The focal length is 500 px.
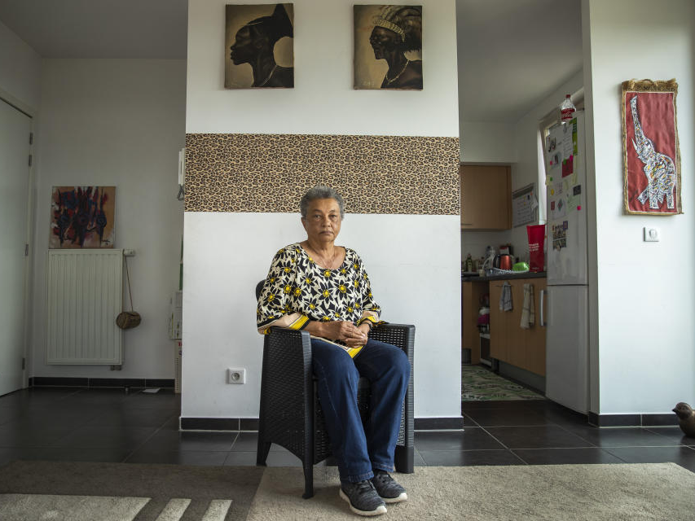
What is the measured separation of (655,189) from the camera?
10.1 ft

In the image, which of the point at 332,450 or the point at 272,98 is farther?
the point at 272,98

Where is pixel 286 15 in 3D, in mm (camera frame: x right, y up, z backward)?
(-369, 1481, -3019)

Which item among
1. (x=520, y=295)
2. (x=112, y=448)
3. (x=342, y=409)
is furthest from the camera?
(x=520, y=295)

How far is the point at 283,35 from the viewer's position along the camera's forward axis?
3.01 m

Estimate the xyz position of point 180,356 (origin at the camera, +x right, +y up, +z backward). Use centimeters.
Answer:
(-137, -79, -409)

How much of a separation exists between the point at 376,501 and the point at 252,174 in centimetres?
193

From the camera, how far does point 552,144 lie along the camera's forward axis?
3.71 metres

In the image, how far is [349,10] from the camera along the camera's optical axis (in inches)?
121

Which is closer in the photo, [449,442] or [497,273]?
[449,442]

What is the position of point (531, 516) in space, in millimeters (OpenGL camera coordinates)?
(628, -875, -1732)

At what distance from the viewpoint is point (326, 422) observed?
1891 millimetres

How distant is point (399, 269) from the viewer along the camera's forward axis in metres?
2.99

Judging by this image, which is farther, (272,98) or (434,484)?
(272,98)

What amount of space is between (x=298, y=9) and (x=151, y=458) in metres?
2.64

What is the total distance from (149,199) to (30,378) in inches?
70.7

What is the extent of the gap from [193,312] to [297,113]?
1334 millimetres

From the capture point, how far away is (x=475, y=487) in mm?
2011

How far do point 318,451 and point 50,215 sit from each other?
11.6 ft

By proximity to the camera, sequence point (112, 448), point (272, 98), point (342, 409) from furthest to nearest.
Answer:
1. point (272, 98)
2. point (112, 448)
3. point (342, 409)

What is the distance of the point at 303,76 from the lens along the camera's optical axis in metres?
3.03

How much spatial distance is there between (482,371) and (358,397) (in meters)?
3.49

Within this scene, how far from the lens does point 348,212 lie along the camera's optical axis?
2.97 m
